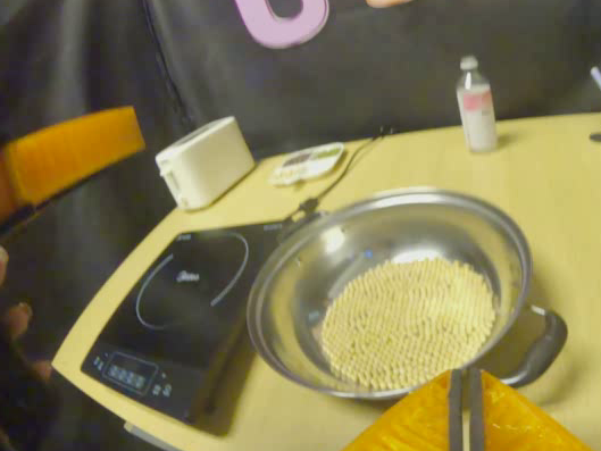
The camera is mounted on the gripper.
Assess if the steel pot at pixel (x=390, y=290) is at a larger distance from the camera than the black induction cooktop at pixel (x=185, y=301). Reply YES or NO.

NO.

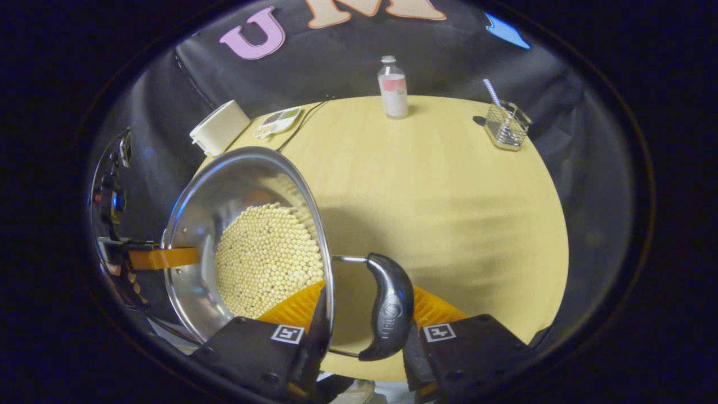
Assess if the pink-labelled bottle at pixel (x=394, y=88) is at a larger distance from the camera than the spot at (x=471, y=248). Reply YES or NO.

YES.

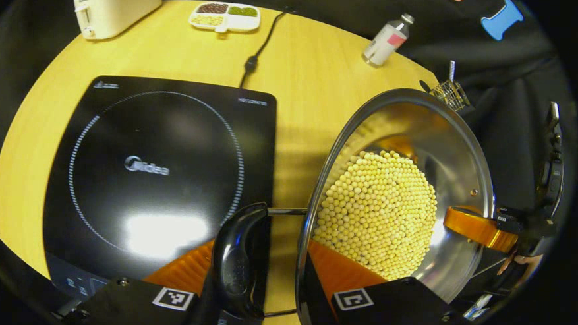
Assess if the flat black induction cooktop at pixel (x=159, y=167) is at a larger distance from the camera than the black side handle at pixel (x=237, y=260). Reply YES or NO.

YES.

